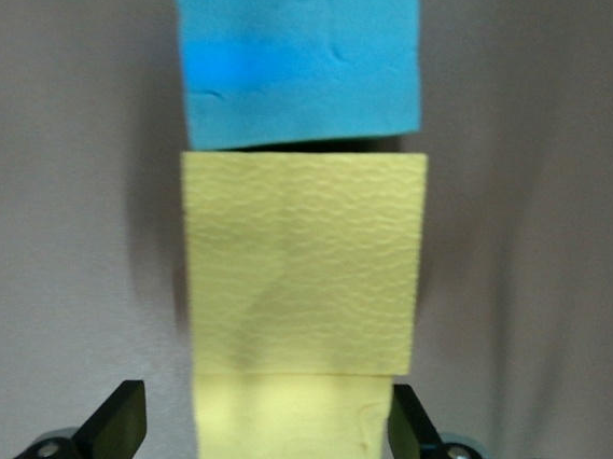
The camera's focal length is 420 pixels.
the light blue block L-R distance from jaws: right by 0.9 centimeters
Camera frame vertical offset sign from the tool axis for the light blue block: up
